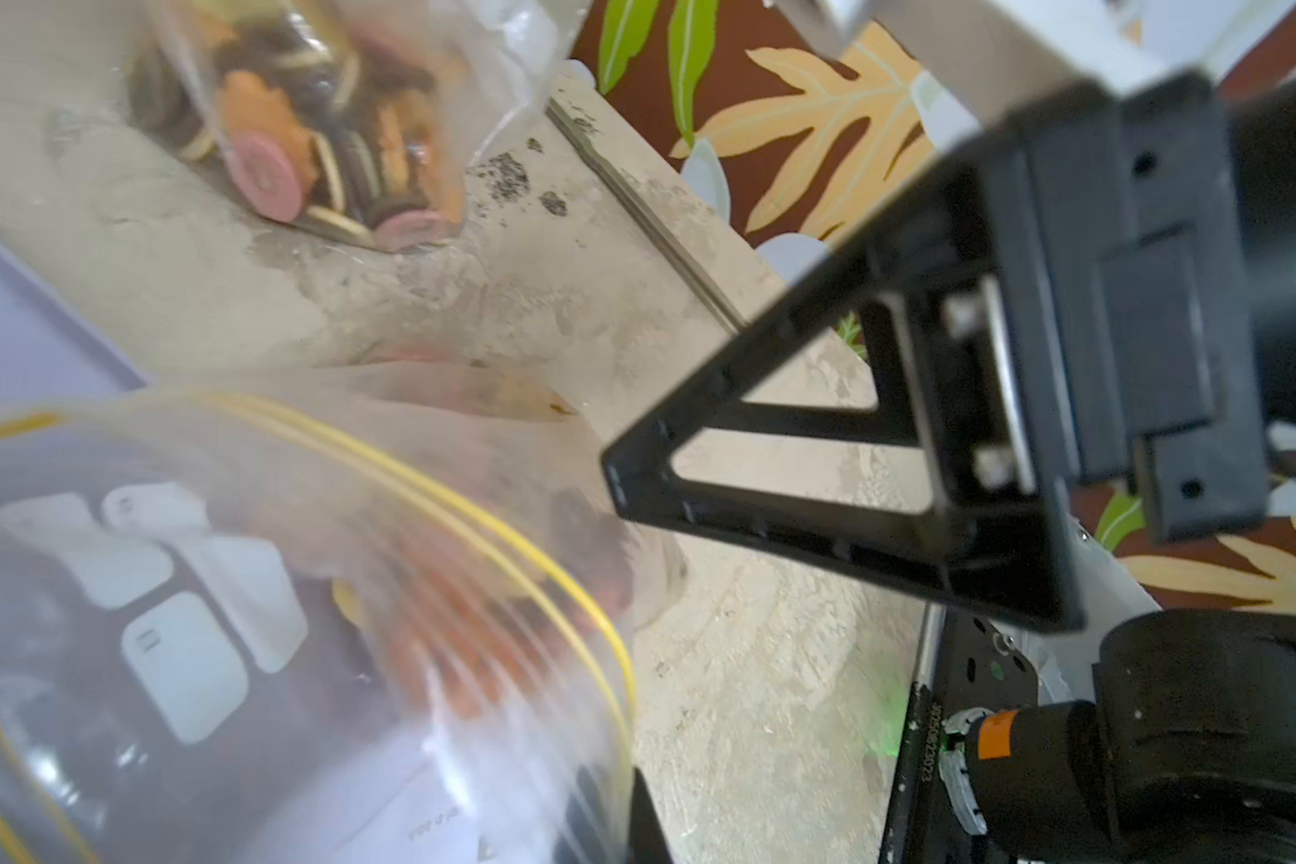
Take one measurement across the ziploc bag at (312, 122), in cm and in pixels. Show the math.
True size ≈ 16.5 cm
Endpoints: (136, 122), (518, 122)
Size in pixels = 518 - 136 = 382 px
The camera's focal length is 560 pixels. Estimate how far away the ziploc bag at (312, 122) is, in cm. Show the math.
Distance from the camera = focal length × true size / size in pixels = 560 × 16.5 / 382 = 24.2 cm
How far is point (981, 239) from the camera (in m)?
0.072
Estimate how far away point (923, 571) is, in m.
0.093
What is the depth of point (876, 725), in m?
0.289
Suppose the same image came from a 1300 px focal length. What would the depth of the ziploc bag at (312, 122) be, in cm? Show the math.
Distance from the camera = focal length × true size / size in pixels = 1300 × 16.5 / 382 = 56.2 cm
